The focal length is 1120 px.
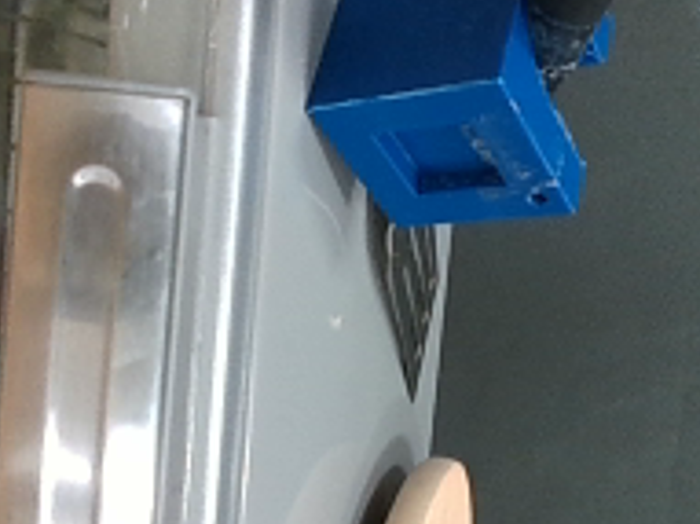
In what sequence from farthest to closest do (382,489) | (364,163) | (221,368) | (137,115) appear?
(382,489) → (364,163) → (221,368) → (137,115)

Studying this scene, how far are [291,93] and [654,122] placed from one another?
1.066 feet

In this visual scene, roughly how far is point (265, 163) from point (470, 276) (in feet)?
1.08

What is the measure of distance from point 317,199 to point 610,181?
304 millimetres

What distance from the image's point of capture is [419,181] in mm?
227

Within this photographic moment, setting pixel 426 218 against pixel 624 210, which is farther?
pixel 624 210

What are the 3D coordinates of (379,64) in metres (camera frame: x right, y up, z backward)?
(0.005, 0.036, -0.208)

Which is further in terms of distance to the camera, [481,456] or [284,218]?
[481,456]

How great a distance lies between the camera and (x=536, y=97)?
7.99 inches

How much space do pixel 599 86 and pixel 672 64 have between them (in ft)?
0.10

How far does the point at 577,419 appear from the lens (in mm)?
500

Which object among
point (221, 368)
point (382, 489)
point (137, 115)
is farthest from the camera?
point (382, 489)

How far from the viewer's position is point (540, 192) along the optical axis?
8.46 inches

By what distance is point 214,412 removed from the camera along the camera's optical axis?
192 mm

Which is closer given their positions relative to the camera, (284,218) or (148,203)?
(148,203)

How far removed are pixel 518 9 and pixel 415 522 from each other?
0.432 ft

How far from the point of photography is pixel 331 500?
10.05 inches

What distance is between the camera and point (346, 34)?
21.7 cm

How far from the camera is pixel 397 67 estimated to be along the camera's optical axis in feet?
0.67

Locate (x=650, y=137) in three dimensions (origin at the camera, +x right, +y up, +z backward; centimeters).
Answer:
(13.2, 5.4, -49.6)

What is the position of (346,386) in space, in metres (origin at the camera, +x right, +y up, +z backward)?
(-0.001, -0.029, -0.258)

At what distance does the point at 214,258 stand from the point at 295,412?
4.8 cm

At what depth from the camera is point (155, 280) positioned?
0.14 meters
